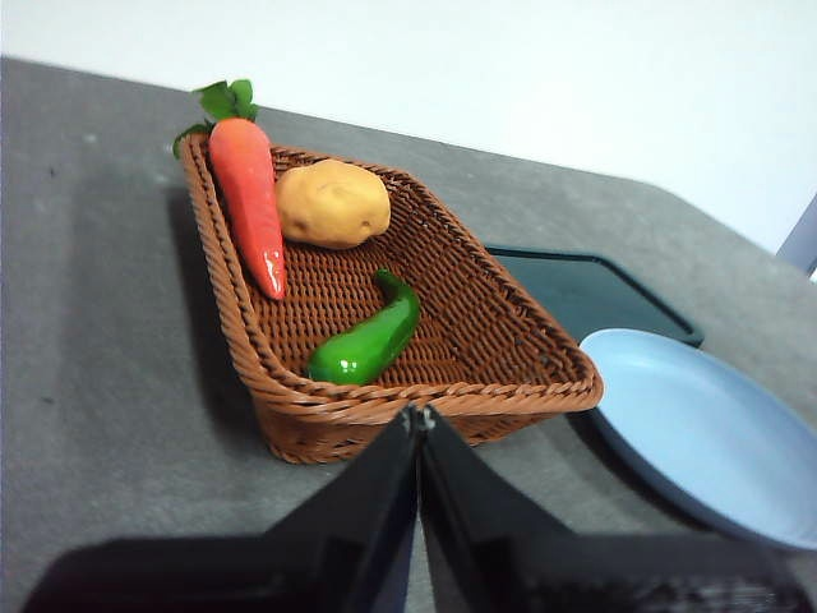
[request] Moving the orange-red carrot which way, left or right, would make it more off-centre in the picture?
A. right B. left
[reply] B. left
[request] Pushing the orange-red carrot from its right side in the image, would it travel toward the middle or the edge of the photo?
A. the edge B. the middle
[reply] A. the edge
